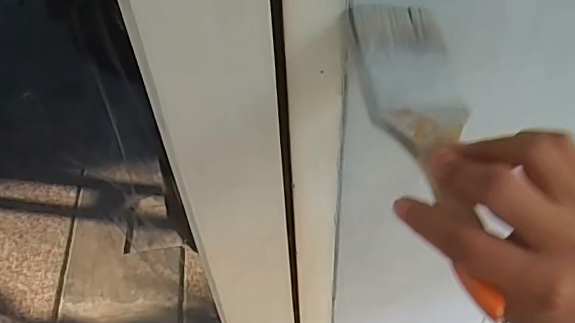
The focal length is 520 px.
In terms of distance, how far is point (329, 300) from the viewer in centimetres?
64.5

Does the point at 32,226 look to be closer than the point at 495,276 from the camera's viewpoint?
No

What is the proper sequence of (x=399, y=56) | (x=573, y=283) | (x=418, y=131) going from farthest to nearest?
(x=399, y=56) → (x=418, y=131) → (x=573, y=283)

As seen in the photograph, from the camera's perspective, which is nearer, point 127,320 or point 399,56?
point 399,56

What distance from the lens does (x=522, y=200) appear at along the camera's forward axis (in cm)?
22.8

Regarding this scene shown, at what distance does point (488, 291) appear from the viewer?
0.239 meters

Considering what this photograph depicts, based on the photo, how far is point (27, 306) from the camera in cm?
183.1

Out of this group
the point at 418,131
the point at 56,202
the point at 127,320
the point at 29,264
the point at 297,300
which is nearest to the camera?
the point at 418,131

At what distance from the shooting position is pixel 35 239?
2095mm

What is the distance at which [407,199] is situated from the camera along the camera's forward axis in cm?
27.3

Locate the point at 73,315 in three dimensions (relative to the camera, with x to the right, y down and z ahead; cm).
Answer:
(-70.6, 51.1, 179.2)

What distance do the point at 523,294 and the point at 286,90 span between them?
0.709 feet

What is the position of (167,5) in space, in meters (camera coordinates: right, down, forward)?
(-0.067, -0.088, 0.296)

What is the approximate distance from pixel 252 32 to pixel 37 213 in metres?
2.145

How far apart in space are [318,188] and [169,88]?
0.183 meters

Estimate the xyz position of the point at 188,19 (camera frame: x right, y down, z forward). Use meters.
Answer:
(-0.057, -0.082, 0.304)

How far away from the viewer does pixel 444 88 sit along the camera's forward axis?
309 millimetres

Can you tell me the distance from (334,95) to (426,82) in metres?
0.090

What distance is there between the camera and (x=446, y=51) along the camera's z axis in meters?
0.329

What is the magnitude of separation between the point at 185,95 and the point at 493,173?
200mm

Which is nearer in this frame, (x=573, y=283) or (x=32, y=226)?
(x=573, y=283)

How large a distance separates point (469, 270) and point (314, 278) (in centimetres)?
37.5

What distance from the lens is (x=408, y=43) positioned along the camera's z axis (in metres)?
0.325
